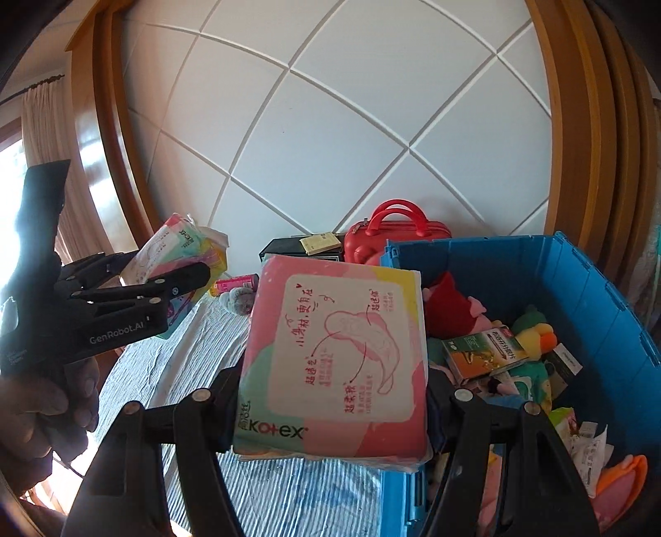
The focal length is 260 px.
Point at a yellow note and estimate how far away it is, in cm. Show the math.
Location: (320, 242)
Edge pixels: (303, 248), (337, 237)
Span in the image = sqrt((337 - 303)^2 + (248 - 237)^2) = 36 px
True span ≈ 10.6 cm
Distance from the camera = focal length * true span / span in the image = 260 * 10.6 / 36 = 76.6 cm
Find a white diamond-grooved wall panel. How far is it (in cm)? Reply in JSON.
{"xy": [331, 124], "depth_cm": 62.8}
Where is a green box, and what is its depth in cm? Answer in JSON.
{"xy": [483, 351], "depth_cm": 34.3}
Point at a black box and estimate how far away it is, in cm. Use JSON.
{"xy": [289, 248], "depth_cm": 78.8}
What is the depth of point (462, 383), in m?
0.32
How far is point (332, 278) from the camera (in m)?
0.10
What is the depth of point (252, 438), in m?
0.07
